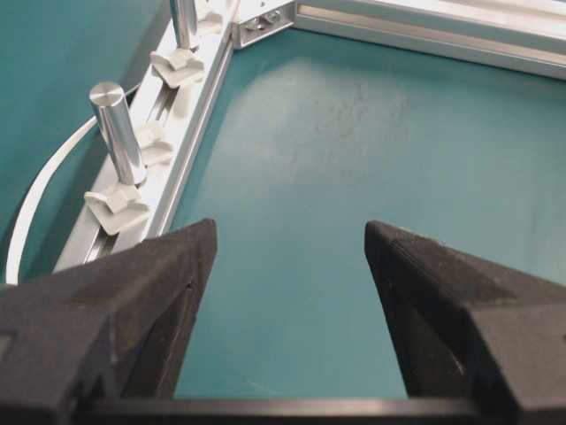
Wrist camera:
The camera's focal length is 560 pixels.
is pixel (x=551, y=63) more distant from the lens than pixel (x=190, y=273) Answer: Yes
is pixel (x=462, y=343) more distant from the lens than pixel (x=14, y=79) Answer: No
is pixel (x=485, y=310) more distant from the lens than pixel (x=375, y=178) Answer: No
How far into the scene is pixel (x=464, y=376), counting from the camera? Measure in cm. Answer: 9.2
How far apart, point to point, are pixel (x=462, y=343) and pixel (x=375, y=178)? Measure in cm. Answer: 17.2
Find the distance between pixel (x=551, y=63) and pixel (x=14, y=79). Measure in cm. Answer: 27.1
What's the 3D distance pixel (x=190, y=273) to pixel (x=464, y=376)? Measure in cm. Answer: 7.3
